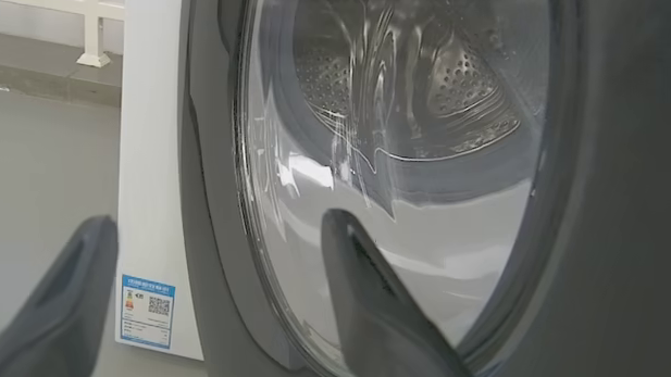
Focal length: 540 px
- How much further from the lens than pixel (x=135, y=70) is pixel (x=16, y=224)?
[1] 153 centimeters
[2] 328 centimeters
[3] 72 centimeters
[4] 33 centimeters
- 4
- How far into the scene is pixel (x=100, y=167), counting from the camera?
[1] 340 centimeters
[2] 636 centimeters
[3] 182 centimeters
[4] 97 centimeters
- 4
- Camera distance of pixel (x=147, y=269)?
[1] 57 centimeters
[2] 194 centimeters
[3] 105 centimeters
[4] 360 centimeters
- 1
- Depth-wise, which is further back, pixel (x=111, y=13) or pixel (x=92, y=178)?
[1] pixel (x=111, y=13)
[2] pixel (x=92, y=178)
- 1
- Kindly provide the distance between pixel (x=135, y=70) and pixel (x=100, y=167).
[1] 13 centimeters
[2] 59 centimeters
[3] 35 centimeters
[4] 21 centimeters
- 2
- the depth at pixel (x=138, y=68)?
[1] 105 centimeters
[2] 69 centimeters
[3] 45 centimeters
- 3
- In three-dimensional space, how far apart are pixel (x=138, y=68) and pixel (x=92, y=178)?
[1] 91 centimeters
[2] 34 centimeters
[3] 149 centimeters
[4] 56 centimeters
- 4
